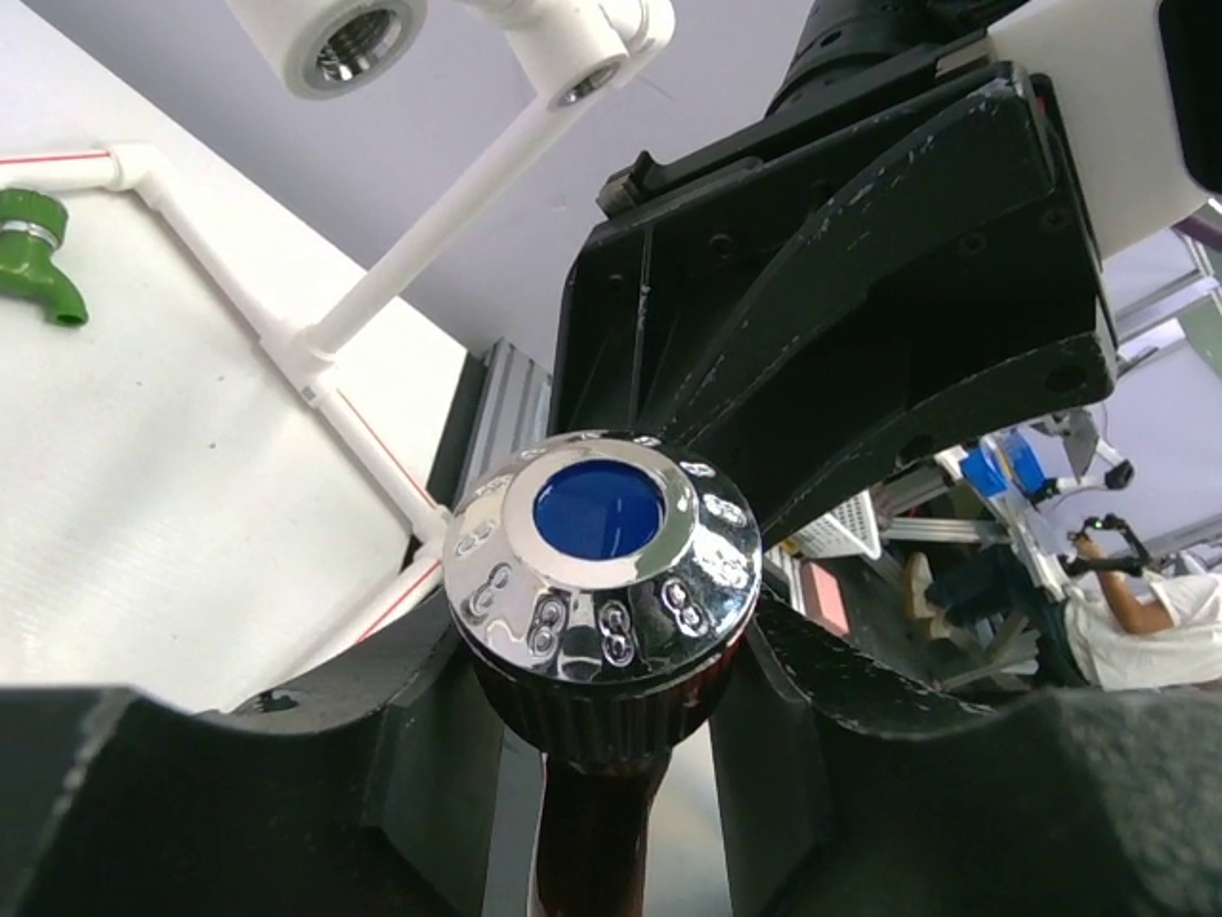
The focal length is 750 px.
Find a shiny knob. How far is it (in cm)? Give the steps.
Pixel: (600, 562)
Edge pixels: (446, 534), (732, 649)
Apparent size = sqrt((732 - 446)^2 + (649 - 534)^2) = 308 px
True size ≈ 3.9 cm
Depth = focal length * true size / apparent size = 750 * 3.9 / 308 = 9.5 cm
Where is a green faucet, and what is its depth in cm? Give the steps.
Pixel: (31, 218)
Edge pixels: (43, 195), (43, 306)
Apparent size = 306 - 195 = 111 px
True size ≈ 7.2 cm
Depth = focal length * true size / apparent size = 750 * 7.2 / 111 = 48.6 cm
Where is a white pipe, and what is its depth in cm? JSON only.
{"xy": [541, 125], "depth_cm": 42.0}
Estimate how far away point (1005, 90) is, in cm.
12.3
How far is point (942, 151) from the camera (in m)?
0.127
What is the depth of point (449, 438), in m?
0.719
